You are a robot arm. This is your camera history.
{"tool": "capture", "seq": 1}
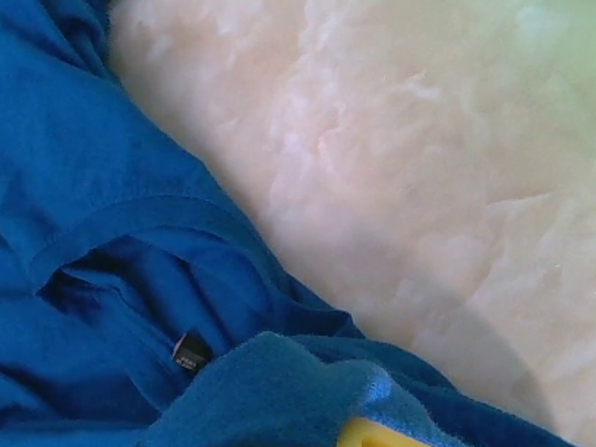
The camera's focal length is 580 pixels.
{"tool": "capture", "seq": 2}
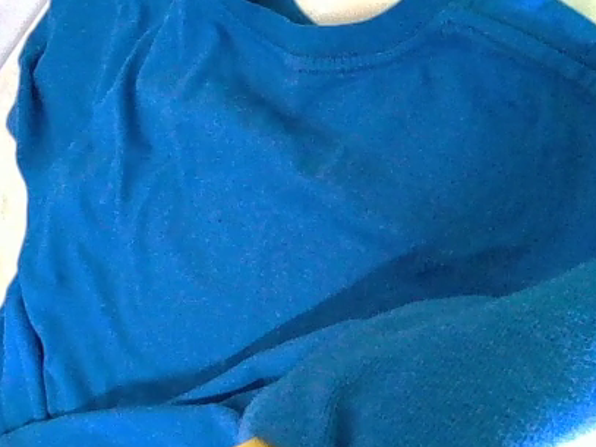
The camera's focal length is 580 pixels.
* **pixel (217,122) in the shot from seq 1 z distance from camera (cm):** 29
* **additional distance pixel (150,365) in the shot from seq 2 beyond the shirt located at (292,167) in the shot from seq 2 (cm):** 6
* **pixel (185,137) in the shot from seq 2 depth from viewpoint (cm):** 35
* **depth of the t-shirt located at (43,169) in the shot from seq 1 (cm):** 29
